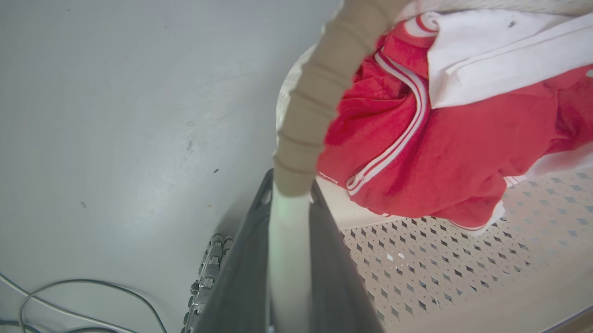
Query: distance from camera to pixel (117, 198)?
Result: about 386 millimeters
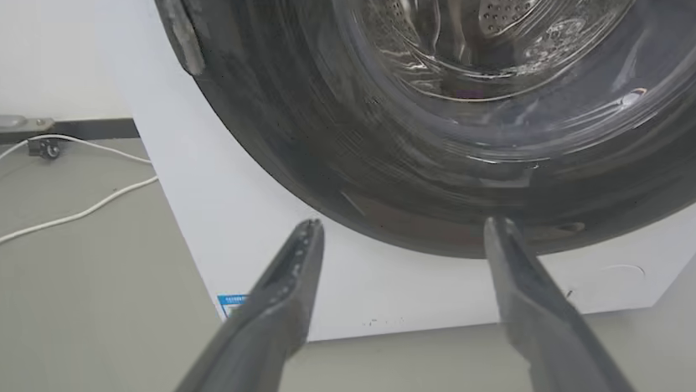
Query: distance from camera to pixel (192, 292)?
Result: about 734 millimeters
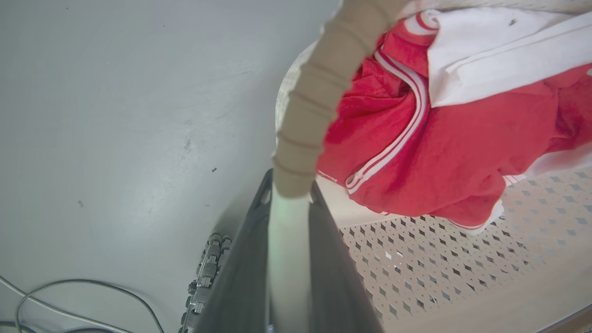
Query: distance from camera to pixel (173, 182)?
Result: about 395 millimeters
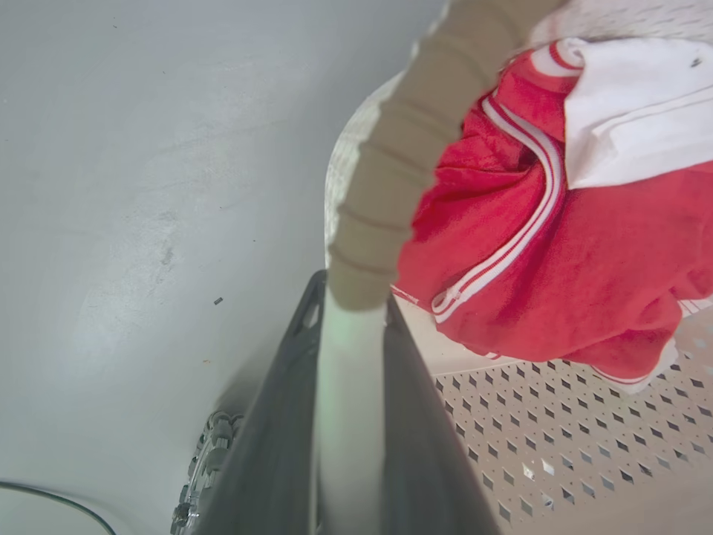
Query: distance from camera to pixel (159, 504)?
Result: about 429 millimeters
